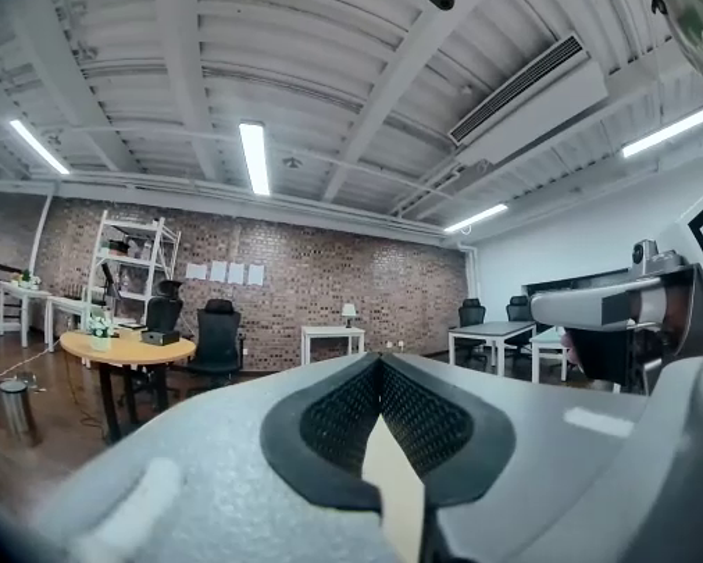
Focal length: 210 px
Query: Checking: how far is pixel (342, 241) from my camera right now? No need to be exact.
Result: about 12 ft
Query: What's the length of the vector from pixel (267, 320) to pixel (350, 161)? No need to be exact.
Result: about 8 ft
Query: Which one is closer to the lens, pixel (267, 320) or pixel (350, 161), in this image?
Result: pixel (350, 161)
